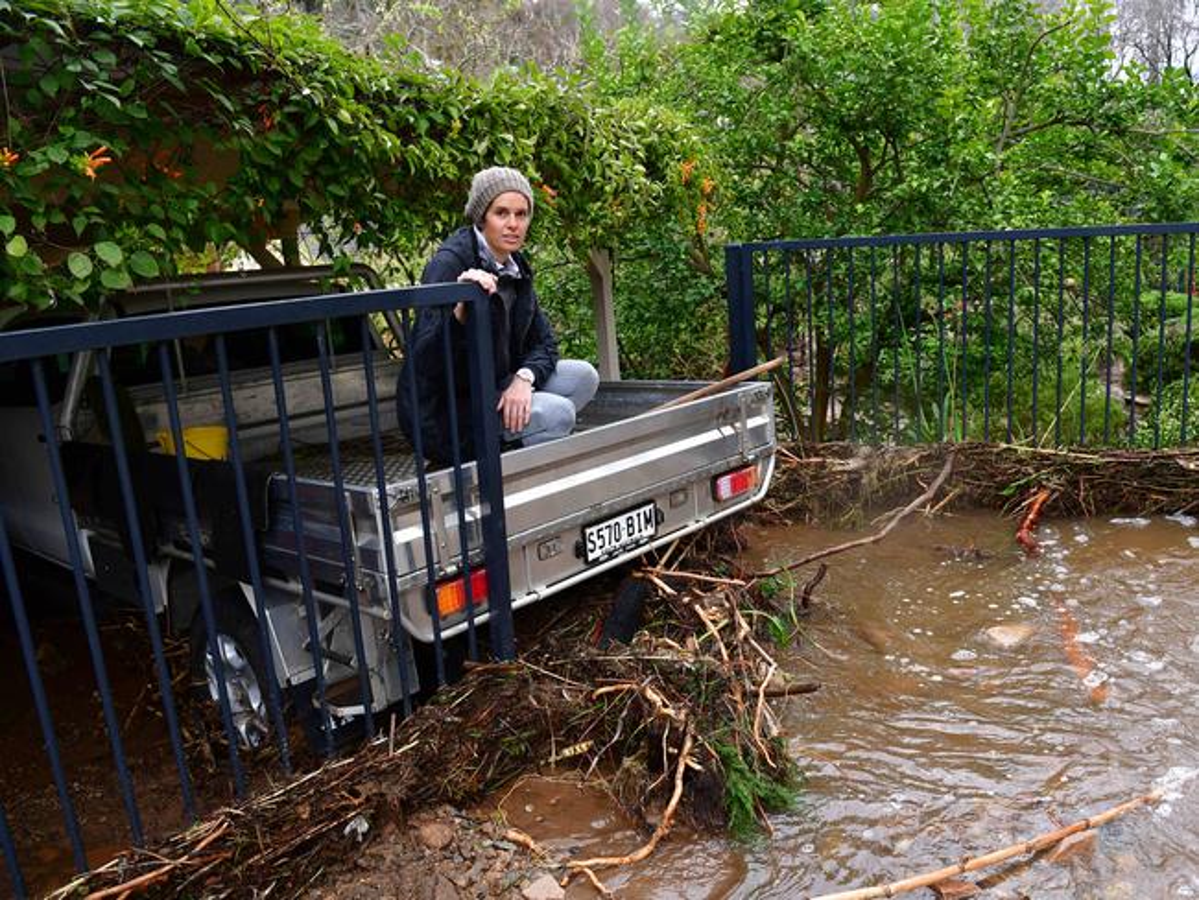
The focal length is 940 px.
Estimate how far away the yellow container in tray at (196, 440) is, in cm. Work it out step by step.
Endpoints: (155, 441), (229, 441)
Physical size ≈ 30.5 cm
Size in the image = 229 - 155 = 74 px
Distance from the camera = focal length * physical size / size in the image = 940 * 30.5 / 74 = 387.4 cm
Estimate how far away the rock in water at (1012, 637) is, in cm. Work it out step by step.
Endpoints: (983, 634), (1034, 631)
Physical size ≈ 21.0 cm
Size in the image = sqrt((1034 - 983)^2 + (634 - 631)^2) = 51 px
Distance from the camera = focal length * physical size / size in the image = 940 * 21.0 / 51 = 387.1 cm
